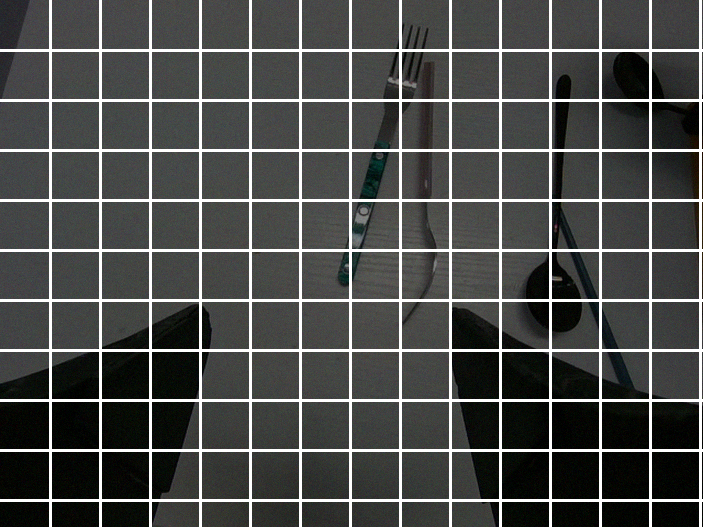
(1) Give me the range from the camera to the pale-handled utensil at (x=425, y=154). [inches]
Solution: 13.4
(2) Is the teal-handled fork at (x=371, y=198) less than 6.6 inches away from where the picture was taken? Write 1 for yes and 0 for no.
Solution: 0
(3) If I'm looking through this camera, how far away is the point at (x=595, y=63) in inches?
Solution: 13.8
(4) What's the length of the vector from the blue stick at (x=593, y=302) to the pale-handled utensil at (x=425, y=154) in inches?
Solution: 6.6
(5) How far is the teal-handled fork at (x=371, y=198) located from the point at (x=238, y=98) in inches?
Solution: 5.7
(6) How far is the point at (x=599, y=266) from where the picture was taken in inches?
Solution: 12.6
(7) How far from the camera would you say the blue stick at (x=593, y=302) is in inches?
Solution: 12.3
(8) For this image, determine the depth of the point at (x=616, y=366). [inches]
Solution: 12.0
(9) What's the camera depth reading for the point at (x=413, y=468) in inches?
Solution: 11.9
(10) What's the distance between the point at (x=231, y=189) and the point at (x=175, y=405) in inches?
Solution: 10.0
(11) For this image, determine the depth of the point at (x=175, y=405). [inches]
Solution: 4.7
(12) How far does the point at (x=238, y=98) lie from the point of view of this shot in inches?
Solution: 14.3
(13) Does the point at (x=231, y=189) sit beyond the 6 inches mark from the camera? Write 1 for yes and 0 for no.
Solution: 1
